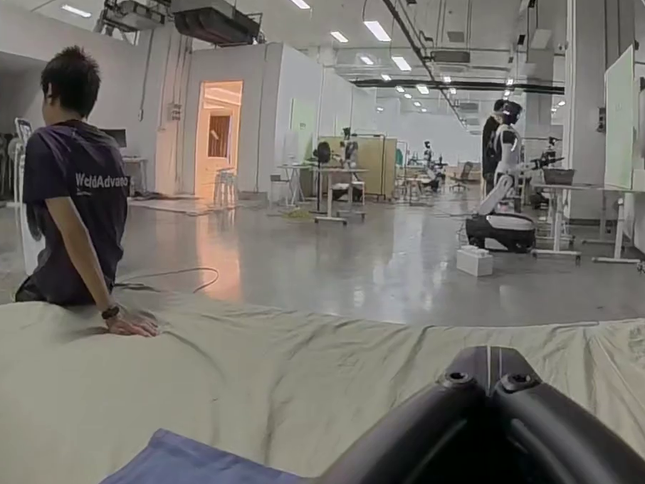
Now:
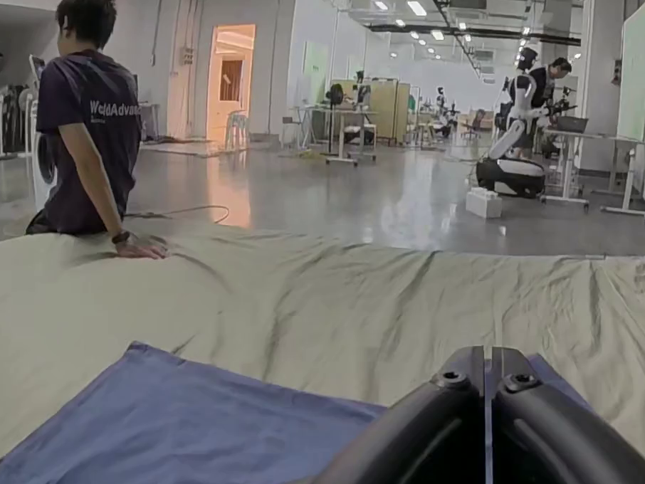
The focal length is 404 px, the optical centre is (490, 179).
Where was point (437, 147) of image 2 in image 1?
[426, 202]
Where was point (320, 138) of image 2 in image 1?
[308, 196]
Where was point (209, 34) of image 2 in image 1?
[197, 90]
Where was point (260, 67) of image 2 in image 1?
[248, 124]
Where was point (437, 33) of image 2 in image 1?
[422, 87]
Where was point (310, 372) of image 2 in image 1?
[308, 464]
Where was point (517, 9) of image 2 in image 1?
[501, 61]
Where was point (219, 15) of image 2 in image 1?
[207, 70]
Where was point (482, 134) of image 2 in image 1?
[470, 186]
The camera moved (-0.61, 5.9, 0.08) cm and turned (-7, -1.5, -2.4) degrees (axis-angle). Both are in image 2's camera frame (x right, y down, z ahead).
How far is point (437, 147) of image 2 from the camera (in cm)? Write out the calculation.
In image 1: (426, 202)
Lens distortion: small
With the camera's turn undone = (426, 202) rotated by (7, 1.5, 2.4) degrees = (437, 150)
Disparity in y = 150 - 147 = 3 px, too small to triangulate
Depth by eye: about 681.4 cm
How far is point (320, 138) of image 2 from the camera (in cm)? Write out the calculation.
In image 1: (308, 196)
Lens distortion: too large to triangulate
Depth by eye: about 661.8 cm
